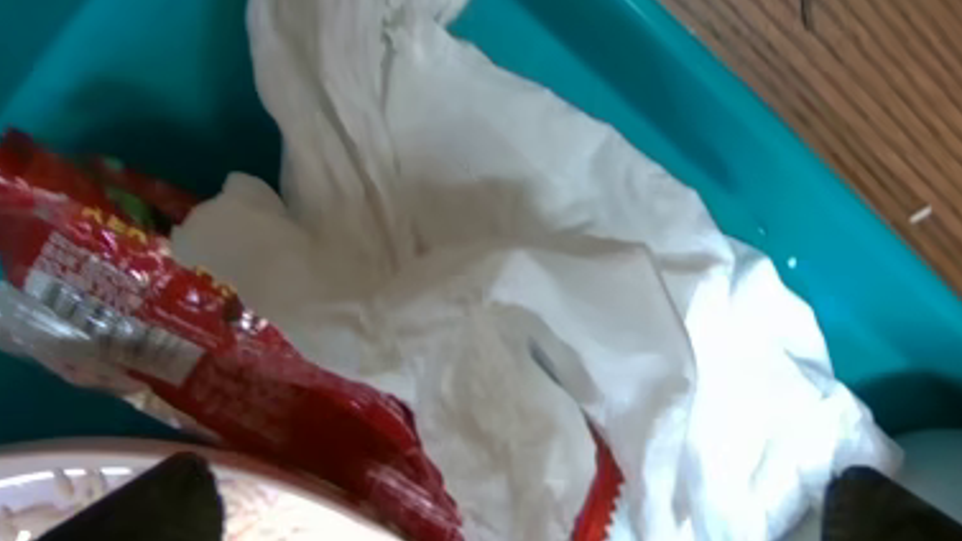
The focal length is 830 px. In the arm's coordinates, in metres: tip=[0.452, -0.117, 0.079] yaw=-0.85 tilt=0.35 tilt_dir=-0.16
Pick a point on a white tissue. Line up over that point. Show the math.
White tissue: pixel (486, 264)
Spot straight below the gripper: (463, 384)
Error right in the image ≈ 0.005 m
Error up in the image ≈ 0.017 m
Image right, in the arm's axes = (cos(yaw), sin(yaw)) = (cos(-0.85), sin(-0.85)) = (0.660, -0.751)
Image up, in the arm's axes = (-sin(yaw), cos(yaw)) = (0.751, 0.660)
Move = error right × image right + error up × image up = 0.005 × (0.660, -0.751) + 0.017 × (0.751, 0.660) = (0.016, 0.007) m
Goal = tip + move = (0.452, -0.117) + (0.016, 0.007) = (0.468, -0.110) m
Distance to move = √(0.016² + 0.007²) = 0.017 m
Already lined up (within 0.02 m)? 0.017 < 0.02, so yes
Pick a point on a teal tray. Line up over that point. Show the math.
Teal tray: pixel (77, 39)
Spot straight below the gripper: (463, 384)
Error right in the image ≈ -0.058 m
Error up in the image ≈ 0.049 m
Image right, in the arm's axes = (cos(yaw), sin(yaw)) = (cos(-0.85), sin(-0.85)) = (0.660, -0.751)
Image up, in the arm's axes = (-sin(yaw), cos(yaw)) = (0.751, 0.660)
Move = error right × image right + error up × image up = -0.058 × (0.660, -0.751) + 0.049 × (0.751, 0.660) = (-0.001, 0.076) m
Goal = tip + move = (0.452, -0.117) + (-0.001, 0.076) = (0.451, -0.041) m
Distance to move = √((-0.001)² + 0.076²) = 0.076 m
Already lined up (within 0.02 m)? 0.076 ≥ 0.02, so no
